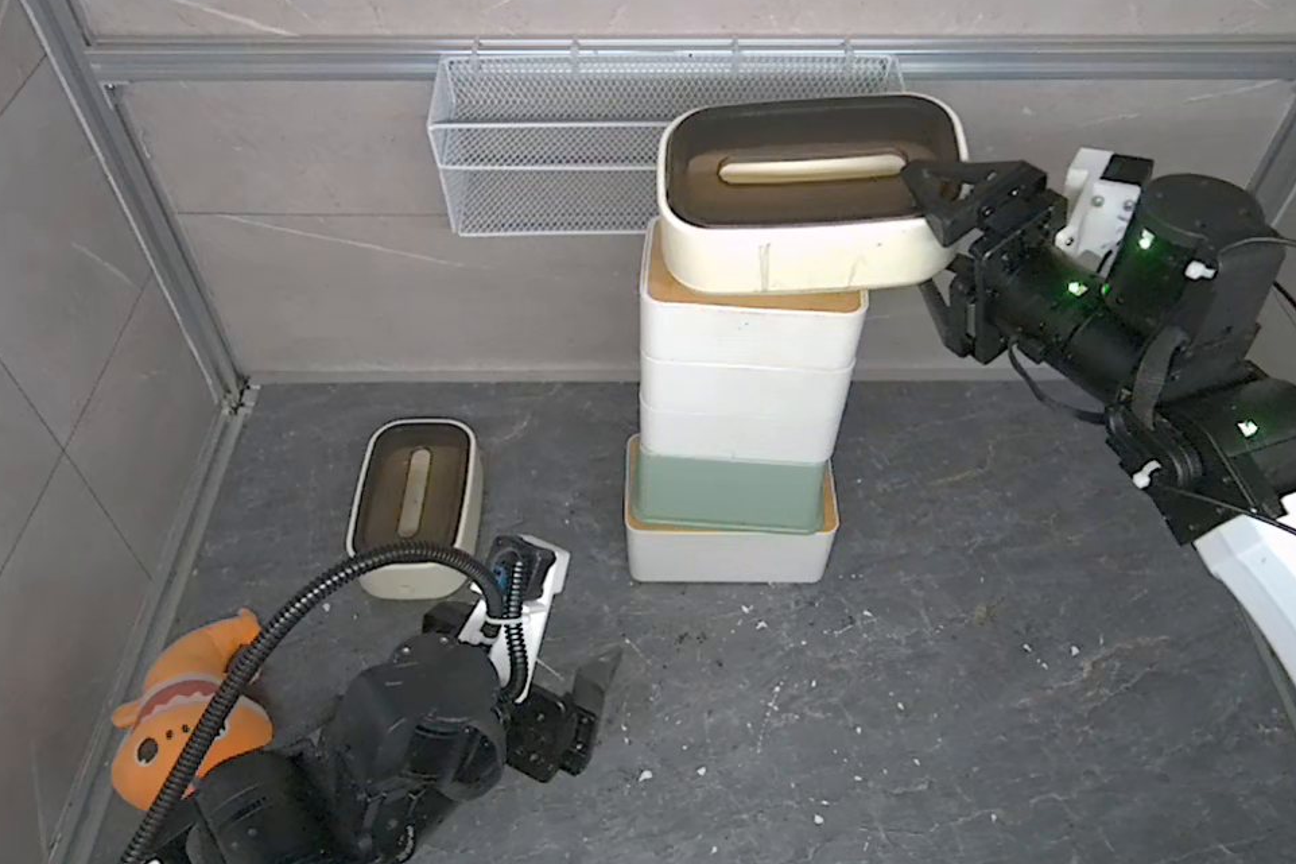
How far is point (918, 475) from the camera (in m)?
1.138
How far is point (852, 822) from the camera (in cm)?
88.3
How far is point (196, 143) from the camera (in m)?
1.025
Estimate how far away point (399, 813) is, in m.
0.490
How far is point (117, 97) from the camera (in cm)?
96.8
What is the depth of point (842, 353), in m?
0.797
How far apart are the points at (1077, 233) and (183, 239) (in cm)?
94.9
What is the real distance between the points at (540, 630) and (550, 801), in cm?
38.6
